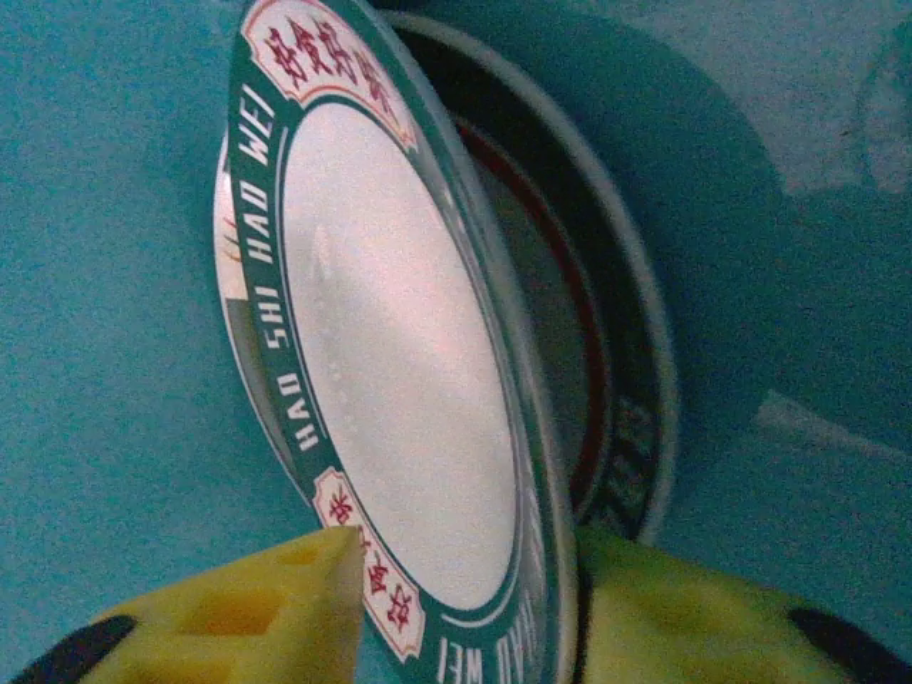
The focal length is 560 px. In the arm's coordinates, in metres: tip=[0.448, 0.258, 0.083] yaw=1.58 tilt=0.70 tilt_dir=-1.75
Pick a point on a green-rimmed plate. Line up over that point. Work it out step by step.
Green-rimmed plate: at (385, 385)
Where the gripper would land: (579, 452)
Offset right in the picture ≈ -0.052 m
Offset up in the picture ≈ 0.005 m
Picture right, in the arm's axes = (cos(yaw), sin(yaw)) = (cos(1.58), sin(1.58)) = (-0.009, 1.000)
Picture up, in the arm's axes = (-sin(yaw), cos(yaw)) = (-1.000, -0.009)
Move = offset right × picture right + offset up × picture up = -0.052 × (-0.009, 1.000) + 0.005 × (-1.000, -0.009) = (-0.005, -0.052) m
Target = tip + move = (0.448, 0.258) + (-0.005, -0.052) = (0.443, 0.206) m
Length of the move = √((-0.005)² + (-0.052)²) = 0.052 m
Lined up already (within 0.02 m)? 0.052 ≥ 0.02, so no
